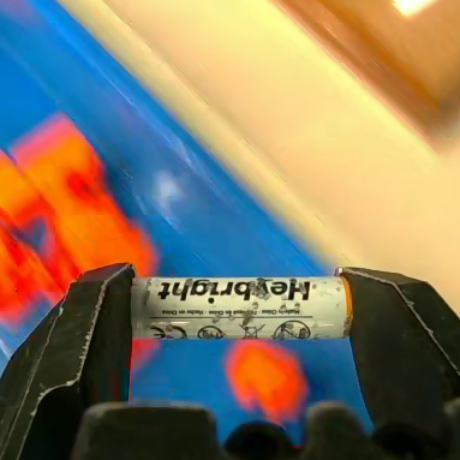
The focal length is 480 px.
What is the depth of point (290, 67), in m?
0.262
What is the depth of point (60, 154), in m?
0.213
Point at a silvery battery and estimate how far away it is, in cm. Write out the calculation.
Pixel: (298, 308)
Edges: (241, 277), (241, 337)
Size in pixels = 337 - 277 = 60 px
True size: about 1.3 cm
Distance from the camera = focal length * true size / size in pixels = 480 * 1.3 / 60 = 10.4 cm
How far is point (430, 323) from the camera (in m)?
0.071
